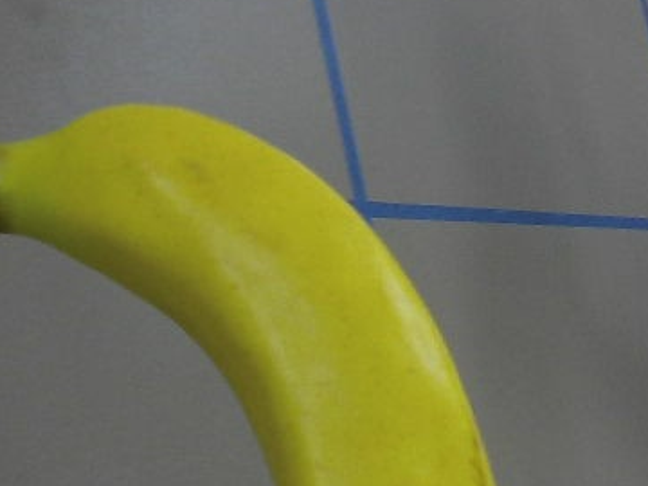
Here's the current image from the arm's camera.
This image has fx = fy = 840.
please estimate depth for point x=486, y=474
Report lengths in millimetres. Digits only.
102
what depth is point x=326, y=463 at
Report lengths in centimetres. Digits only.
9.5
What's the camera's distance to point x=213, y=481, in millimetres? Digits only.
386
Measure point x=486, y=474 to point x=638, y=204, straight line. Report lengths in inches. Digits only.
24.8
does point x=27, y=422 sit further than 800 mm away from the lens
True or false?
False
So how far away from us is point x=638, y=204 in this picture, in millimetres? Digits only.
683
